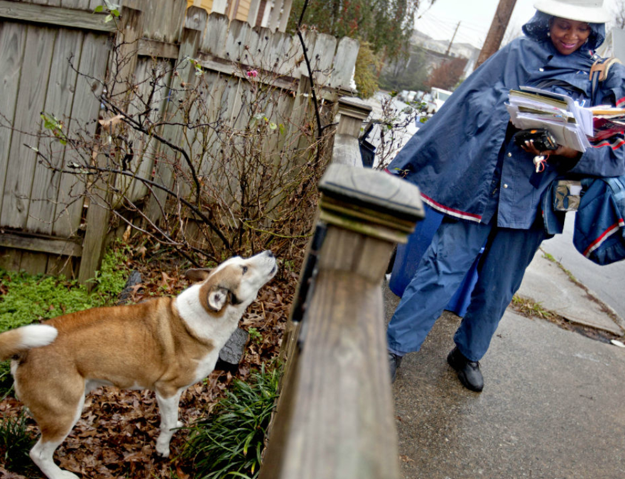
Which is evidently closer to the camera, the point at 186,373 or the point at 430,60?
the point at 186,373

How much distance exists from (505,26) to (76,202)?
9.79m

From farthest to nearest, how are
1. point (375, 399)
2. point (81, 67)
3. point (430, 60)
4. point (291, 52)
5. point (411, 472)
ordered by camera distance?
point (430, 60) → point (291, 52) → point (81, 67) → point (411, 472) → point (375, 399)

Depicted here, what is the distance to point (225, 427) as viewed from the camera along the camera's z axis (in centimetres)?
304

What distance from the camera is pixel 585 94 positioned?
329cm

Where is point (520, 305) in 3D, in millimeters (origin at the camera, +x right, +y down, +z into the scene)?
(2429, 775, 5959)

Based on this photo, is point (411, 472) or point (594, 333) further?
point (594, 333)

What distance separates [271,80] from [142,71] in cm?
126

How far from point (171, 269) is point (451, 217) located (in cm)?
320

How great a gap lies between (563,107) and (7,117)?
4.24 metres

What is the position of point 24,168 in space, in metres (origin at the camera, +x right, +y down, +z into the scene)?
(-2.50, -0.62, 4.42)

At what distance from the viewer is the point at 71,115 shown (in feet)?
14.0

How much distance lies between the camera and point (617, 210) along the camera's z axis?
3.21 m

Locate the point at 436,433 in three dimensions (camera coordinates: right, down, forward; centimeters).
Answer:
(80, 125, 329)

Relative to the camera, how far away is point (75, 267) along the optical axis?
189 inches

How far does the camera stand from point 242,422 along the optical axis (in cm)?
304

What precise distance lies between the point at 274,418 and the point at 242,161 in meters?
2.47

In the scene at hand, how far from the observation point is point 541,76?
335 centimetres

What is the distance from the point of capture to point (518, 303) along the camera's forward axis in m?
6.00

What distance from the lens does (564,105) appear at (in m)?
2.97

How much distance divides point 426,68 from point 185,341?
6788 centimetres

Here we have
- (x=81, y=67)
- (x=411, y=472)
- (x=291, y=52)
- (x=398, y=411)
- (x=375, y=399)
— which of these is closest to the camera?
(x=375, y=399)

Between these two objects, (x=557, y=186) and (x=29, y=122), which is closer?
(x=557, y=186)
